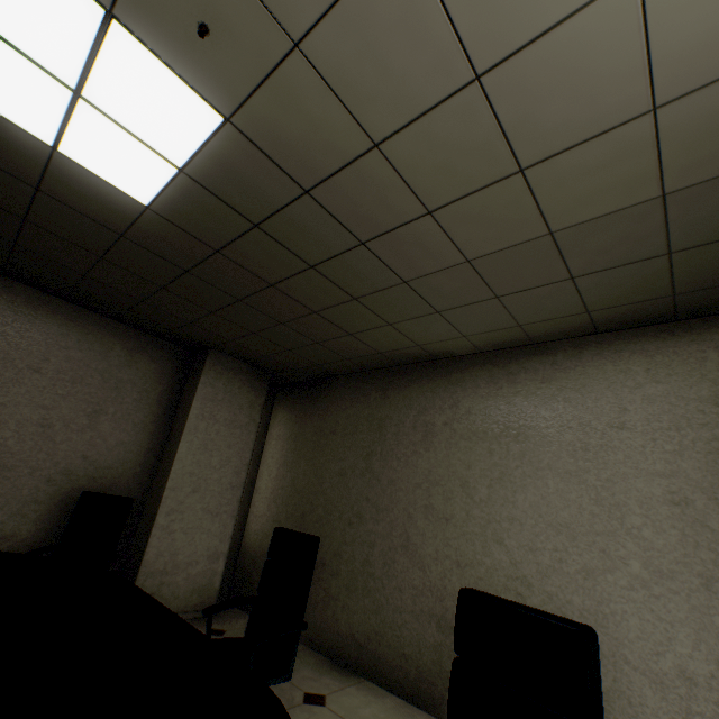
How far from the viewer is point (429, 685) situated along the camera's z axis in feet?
9.39

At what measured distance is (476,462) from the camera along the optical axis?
3.28 metres

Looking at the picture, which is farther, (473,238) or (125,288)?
(125,288)

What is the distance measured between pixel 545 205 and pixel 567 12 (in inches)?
32.9

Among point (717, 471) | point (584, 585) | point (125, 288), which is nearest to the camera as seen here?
point (717, 471)

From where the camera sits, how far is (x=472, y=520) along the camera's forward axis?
311 centimetres

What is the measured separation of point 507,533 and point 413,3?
3264 mm

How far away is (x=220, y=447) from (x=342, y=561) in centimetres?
201

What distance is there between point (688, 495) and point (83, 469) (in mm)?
5250

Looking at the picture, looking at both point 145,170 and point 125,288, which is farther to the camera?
point 125,288

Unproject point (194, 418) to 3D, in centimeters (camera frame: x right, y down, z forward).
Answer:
(-199, 71, 436)

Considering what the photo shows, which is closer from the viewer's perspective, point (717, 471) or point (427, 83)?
point (427, 83)

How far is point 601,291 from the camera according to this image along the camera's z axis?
249 cm

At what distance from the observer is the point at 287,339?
404 centimetres

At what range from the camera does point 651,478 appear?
8.08ft

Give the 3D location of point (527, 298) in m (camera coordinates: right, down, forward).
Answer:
(1.25, -0.46, 2.68)

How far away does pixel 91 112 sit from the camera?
176 centimetres

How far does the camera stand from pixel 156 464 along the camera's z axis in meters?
4.33

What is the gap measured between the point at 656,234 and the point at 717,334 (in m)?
1.15

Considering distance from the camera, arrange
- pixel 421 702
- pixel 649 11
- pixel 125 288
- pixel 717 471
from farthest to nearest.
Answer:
pixel 125 288, pixel 421 702, pixel 717 471, pixel 649 11

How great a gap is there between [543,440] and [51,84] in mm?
3770

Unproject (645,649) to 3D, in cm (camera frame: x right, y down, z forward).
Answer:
(174, 177, 219)

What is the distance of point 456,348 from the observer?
3.65 m
